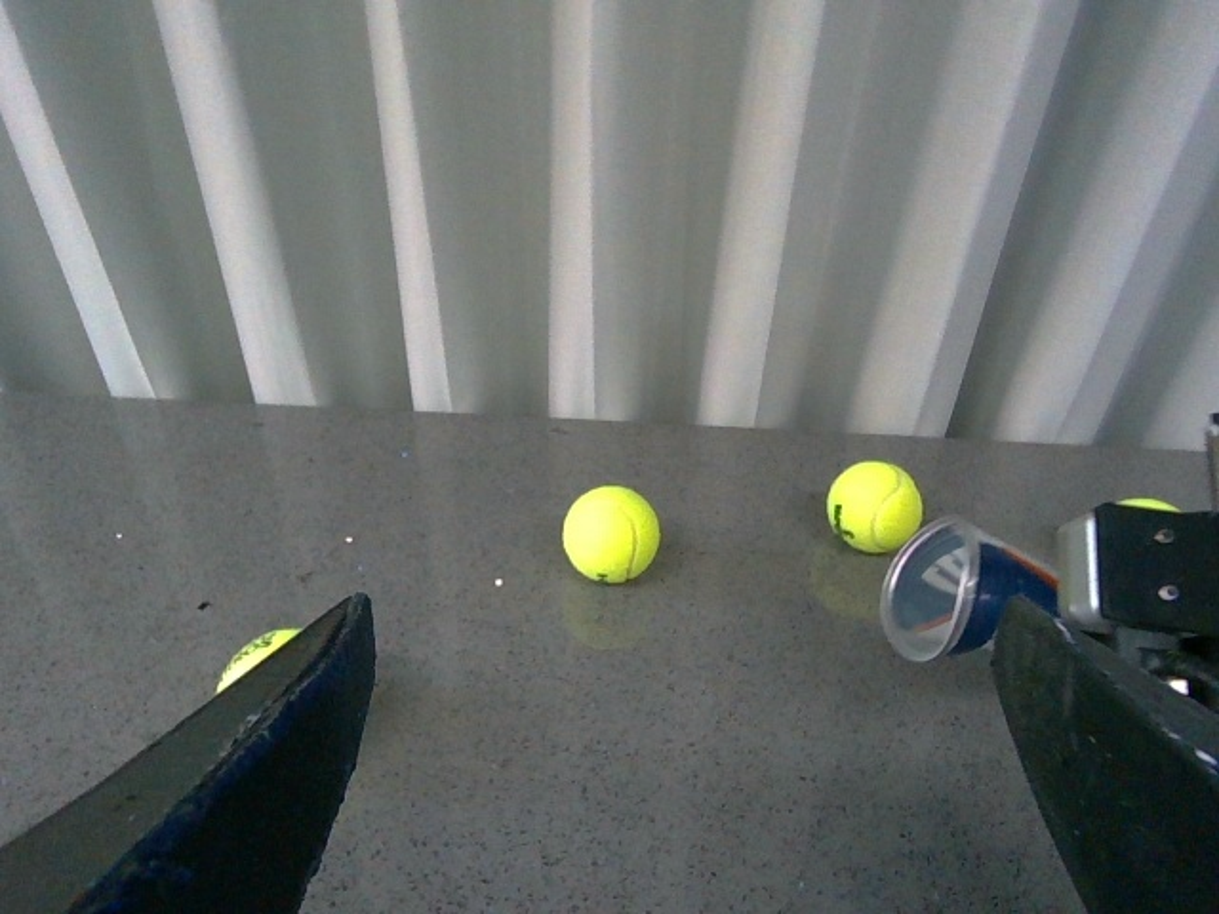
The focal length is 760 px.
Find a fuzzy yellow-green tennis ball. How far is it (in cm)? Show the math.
Position in the image: (612, 528)
Endpoints: (577, 500), (644, 568)
Size in the image = √((644 - 577)² + (568 - 500)²) = 95 px
True size ≈ 6.5 cm
Depth = focal length · true size / size in the image = 760 · 6.5 / 95 = 52.0 cm
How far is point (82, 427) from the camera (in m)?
0.68
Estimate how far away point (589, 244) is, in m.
0.65
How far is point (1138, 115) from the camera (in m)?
0.58
